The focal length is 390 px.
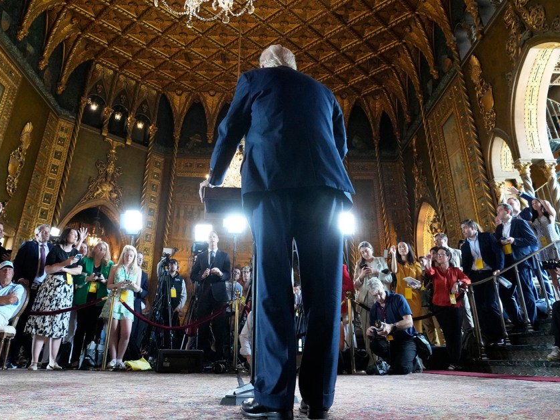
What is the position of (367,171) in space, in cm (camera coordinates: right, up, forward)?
(316, 140, 1465)

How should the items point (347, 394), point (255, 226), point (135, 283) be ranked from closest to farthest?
point (255, 226)
point (347, 394)
point (135, 283)

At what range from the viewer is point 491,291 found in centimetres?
508

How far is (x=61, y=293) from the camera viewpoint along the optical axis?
4.37 m

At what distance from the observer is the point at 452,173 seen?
10.5 metres

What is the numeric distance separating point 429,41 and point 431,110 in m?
1.87

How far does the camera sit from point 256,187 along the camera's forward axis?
1442mm

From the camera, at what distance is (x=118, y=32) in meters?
11.6

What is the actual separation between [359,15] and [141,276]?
31.6 ft

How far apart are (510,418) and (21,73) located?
12.2 metres

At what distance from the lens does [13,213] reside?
9.80m

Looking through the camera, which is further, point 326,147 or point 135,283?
point 135,283

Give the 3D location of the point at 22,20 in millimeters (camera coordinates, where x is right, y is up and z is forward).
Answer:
(-6582, 4844, 9581)

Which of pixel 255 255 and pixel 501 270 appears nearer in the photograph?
pixel 255 255

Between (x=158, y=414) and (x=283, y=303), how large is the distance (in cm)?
55

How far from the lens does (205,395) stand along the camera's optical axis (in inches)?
78.2

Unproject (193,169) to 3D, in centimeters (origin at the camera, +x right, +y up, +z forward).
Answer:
(-315, 149, 1408)

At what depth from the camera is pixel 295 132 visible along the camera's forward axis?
4.95 ft

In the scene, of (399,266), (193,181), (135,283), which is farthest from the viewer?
(193,181)

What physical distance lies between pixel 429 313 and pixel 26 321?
5.27 meters

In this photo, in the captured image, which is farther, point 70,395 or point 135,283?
point 135,283

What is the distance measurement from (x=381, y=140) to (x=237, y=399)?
14.3 metres

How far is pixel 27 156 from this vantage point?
10.4 m
